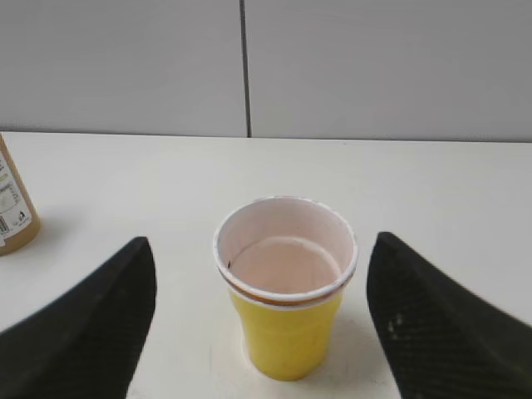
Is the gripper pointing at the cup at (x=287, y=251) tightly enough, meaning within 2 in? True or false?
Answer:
false
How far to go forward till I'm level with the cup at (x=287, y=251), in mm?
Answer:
approximately 101 mm
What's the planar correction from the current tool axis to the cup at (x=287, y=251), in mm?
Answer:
15 mm to the right, then 61 mm down
